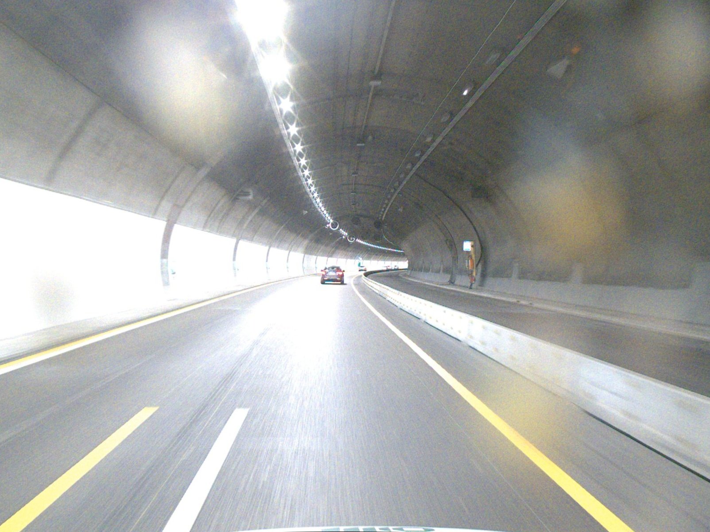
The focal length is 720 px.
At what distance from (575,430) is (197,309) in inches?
735

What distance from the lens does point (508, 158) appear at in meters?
31.5

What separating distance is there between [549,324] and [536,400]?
11.6 metres

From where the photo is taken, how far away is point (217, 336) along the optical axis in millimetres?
15017

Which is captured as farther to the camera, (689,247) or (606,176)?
(606,176)

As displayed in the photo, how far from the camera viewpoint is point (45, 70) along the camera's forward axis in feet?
42.4

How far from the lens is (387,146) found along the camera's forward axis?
135 feet

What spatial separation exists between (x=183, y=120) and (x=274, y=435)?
54.3 feet

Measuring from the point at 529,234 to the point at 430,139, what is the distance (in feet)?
22.2

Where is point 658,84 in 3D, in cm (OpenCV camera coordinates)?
(749, -428, 1785)

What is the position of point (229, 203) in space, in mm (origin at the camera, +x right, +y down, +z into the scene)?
(-6765, -3225, 38476)

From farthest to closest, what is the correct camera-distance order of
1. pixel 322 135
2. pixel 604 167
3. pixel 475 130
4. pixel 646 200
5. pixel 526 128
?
1. pixel 322 135
2. pixel 475 130
3. pixel 526 128
4. pixel 604 167
5. pixel 646 200

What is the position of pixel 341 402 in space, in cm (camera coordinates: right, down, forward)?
(-16, 145, 802)

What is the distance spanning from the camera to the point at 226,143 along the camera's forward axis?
28013mm

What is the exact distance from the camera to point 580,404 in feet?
25.8

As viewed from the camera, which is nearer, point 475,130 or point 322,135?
point 475,130

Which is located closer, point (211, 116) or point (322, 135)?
point (211, 116)

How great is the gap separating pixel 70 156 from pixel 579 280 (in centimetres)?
2049

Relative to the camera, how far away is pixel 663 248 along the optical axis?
22151 mm

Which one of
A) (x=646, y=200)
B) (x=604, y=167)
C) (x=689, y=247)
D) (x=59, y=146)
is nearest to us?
(x=59, y=146)

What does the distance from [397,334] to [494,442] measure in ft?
30.8

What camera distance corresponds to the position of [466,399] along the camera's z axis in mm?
8353

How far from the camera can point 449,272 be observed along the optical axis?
63468 mm
